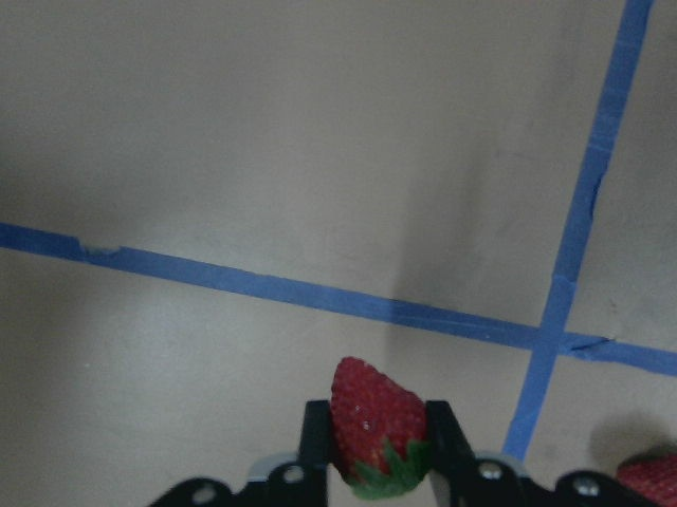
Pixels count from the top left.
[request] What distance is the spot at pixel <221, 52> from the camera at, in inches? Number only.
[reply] 7.1
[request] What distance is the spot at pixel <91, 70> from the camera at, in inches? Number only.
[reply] 7.2
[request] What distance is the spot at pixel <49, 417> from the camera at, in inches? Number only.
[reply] 8.2
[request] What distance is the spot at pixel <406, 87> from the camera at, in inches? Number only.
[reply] 7.1
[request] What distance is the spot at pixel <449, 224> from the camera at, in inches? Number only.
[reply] 7.5
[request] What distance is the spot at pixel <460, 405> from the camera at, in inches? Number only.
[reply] 8.0
